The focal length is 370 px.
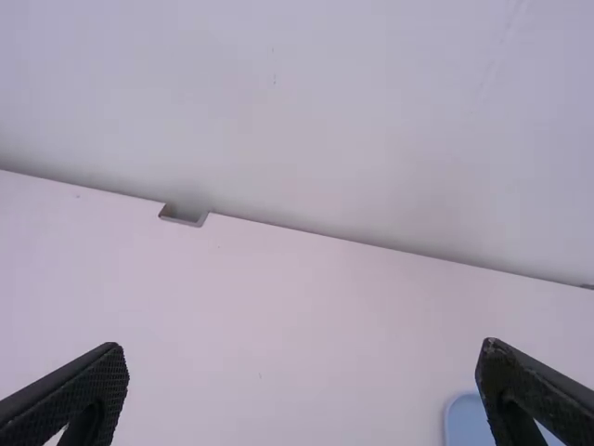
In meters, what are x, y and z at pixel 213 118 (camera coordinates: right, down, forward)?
(-0.100, -0.129, 0.432)

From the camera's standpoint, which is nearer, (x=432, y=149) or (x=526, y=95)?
(x=526, y=95)

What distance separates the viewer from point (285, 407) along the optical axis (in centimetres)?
35.0

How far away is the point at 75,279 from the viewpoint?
42.5 cm

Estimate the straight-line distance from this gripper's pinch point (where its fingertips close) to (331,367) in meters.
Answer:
0.31

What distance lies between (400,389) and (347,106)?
0.984 ft

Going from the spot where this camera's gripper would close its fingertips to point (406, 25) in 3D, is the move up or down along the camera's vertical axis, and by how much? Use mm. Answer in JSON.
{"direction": "up", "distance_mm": 214}

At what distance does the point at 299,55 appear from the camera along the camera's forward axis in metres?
0.36

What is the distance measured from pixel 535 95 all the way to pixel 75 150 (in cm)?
57.1

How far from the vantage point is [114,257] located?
17.75 inches

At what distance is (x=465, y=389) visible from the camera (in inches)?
14.82

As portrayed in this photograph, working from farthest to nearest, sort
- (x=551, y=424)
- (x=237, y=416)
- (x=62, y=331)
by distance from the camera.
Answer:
1. (x=62, y=331)
2. (x=237, y=416)
3. (x=551, y=424)

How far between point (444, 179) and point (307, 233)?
190 millimetres

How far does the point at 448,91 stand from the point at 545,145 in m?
0.12

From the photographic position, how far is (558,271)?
1.614 ft

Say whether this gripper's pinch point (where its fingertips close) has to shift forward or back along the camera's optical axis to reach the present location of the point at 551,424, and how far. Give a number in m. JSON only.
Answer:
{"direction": "back", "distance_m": 0.028}

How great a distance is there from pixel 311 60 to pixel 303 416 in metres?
0.35

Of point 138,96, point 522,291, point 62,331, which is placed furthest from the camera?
point 522,291

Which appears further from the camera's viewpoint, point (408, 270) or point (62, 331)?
point (408, 270)

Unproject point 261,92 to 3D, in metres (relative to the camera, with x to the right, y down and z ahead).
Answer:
(-0.040, -0.147, 0.396)

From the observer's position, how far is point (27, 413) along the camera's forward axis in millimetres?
62

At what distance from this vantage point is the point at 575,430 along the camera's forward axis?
0.06 metres

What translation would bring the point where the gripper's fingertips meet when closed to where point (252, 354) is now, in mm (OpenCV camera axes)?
(-48, 99, 288)

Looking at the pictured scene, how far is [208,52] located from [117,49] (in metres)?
0.11

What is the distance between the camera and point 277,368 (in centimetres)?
37.5

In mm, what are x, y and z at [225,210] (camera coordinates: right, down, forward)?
(-107, -25, 540)

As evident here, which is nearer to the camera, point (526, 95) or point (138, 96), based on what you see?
point (526, 95)
